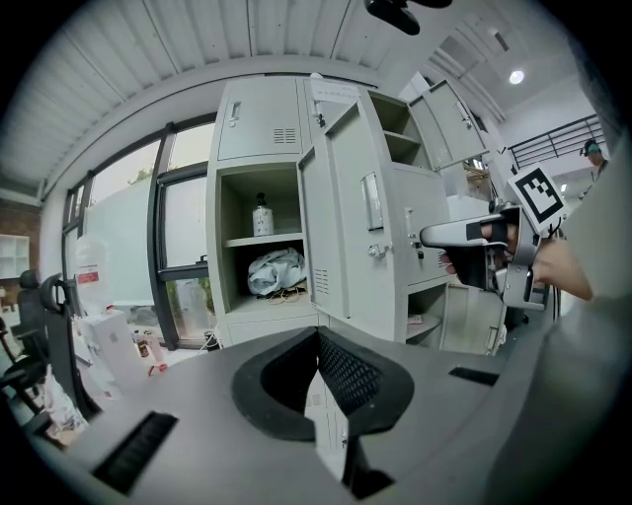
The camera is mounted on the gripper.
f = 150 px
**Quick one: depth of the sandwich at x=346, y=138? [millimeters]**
sandwich not visible

